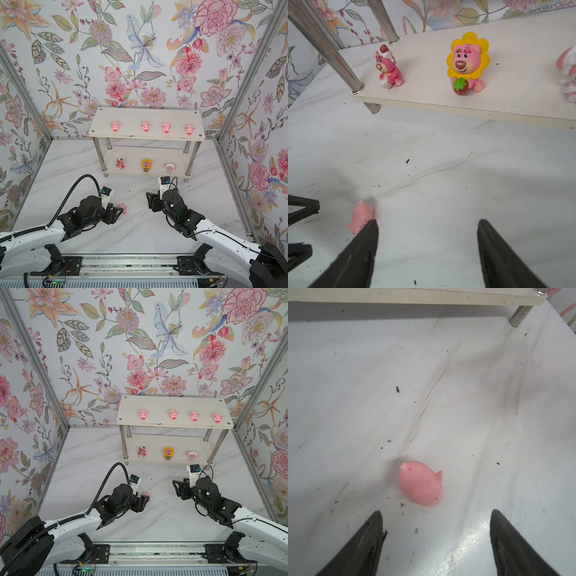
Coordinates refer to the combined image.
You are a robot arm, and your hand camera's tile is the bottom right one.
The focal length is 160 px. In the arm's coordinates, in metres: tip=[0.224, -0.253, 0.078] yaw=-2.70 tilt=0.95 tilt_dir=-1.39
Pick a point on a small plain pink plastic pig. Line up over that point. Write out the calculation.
Small plain pink plastic pig: at (421, 484)
Spot straight below the gripper: (411, 516)
Offset right in the picture ≈ 0.002 m
Offset up in the picture ≈ 0.026 m
Picture right, in the arm's axes = (cos(yaw), sin(yaw)) = (cos(-2.70), sin(-2.70)) = (-0.904, -0.427)
Picture up, in the arm's axes = (-sin(yaw), cos(yaw)) = (0.427, -0.904)
Move = offset right · picture right + offset up · picture up = 0.002 · (-0.904, -0.427) + 0.026 · (0.427, -0.904) = (0.009, -0.024) m
Goal = tip + move = (0.224, -0.253) + (0.009, -0.024) = (0.233, -0.277) m
Length of the move = √(0.009² + (-0.024)²) = 0.026 m
Lined up already (within 0.02 m)? 0.026 ≥ 0.02, so no
